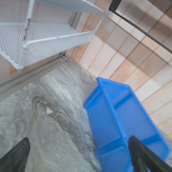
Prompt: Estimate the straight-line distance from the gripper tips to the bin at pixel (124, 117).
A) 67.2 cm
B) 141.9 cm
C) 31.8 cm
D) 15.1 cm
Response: C

